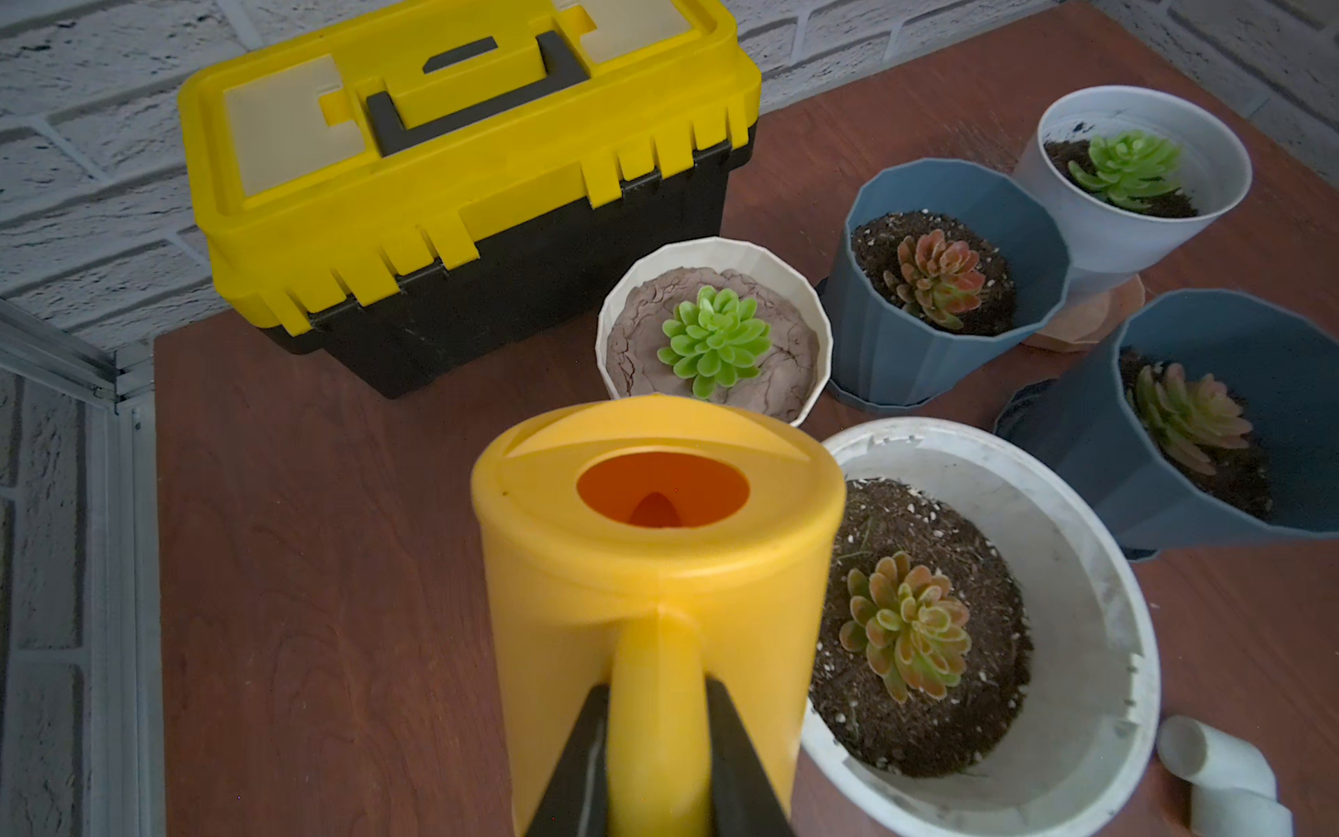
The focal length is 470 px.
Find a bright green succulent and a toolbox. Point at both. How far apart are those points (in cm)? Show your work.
Bright green succulent: pixel (718, 338), depth ≈ 28.2 cm
Toolbox: pixel (443, 161), depth ≈ 27.1 cm
Difference in the image plane ≈ 18.5 cm
Depth difference = 28.2 - 27.1 = 1.1 cm
Distance = √(difference in the image plane² + depth difference²) = √(18.5² + 1.1²) = 18.5 cm
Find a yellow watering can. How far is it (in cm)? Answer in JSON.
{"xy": [667, 640], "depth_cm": 6.8}
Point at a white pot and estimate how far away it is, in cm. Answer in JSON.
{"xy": [1053, 782], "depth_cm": 18.8}
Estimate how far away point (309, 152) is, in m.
0.28
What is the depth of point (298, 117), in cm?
28.7
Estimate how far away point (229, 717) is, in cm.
32.5
